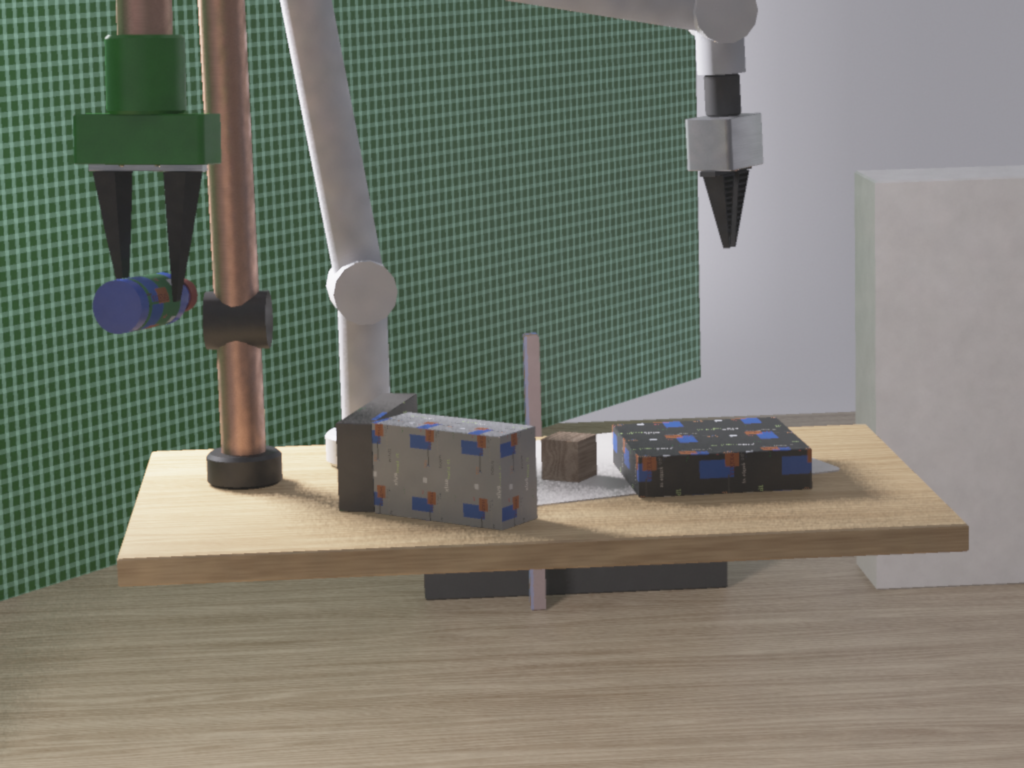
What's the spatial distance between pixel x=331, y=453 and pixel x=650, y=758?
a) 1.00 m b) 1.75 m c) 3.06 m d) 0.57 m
b) 1.75 m
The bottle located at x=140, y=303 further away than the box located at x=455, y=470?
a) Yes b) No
b) No
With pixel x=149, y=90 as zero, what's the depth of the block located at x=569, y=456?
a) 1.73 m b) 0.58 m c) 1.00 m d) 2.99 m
b) 0.58 m
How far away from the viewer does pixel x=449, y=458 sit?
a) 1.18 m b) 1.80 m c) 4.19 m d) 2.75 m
d) 2.75 m
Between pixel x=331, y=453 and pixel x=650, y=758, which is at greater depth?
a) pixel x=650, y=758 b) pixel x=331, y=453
a) pixel x=650, y=758
